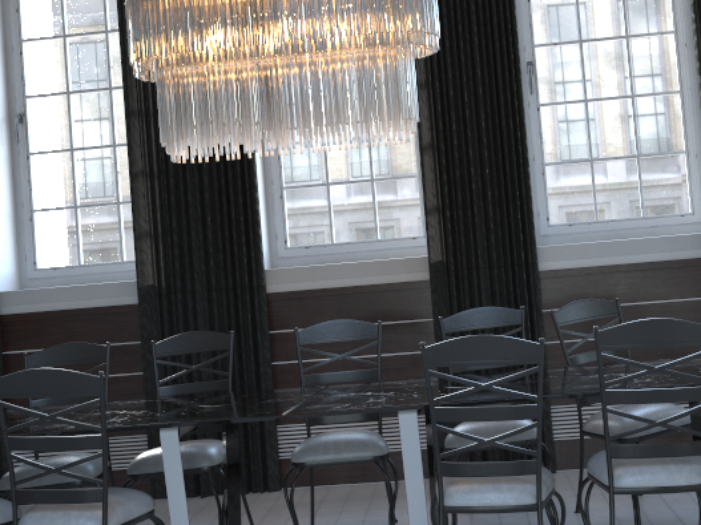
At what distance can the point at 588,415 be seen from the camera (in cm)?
632

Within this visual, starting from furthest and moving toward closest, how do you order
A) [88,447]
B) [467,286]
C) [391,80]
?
[467,286] > [391,80] > [88,447]

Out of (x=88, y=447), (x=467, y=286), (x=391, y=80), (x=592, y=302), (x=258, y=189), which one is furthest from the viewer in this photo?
(x=258, y=189)

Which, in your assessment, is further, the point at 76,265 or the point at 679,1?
the point at 76,265

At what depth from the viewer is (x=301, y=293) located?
661 cm

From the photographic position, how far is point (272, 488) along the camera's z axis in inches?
260

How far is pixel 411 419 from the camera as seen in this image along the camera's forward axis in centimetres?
430

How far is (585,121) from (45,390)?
3661 mm

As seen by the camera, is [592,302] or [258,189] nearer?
[592,302]

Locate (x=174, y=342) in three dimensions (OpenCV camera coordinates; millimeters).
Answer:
(-826, 374, 5734)

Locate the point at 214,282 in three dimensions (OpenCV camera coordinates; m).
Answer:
(-0.74, 0.11, 6.63)

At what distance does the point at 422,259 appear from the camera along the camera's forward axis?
6.48m

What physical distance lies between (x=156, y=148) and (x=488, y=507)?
3.48 metres

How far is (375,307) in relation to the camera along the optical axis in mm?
6537

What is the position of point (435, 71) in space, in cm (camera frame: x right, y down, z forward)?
(46, -104, 635)

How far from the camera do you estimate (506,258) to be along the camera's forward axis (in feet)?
20.8

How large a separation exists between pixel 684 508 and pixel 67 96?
170 inches

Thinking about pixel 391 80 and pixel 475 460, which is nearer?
pixel 391 80

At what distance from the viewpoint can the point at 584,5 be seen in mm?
6631

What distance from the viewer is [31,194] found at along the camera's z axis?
7274mm

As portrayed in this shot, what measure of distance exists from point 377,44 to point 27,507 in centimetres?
373

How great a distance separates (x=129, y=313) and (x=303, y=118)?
2.58 metres

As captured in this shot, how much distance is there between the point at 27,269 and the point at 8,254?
148mm
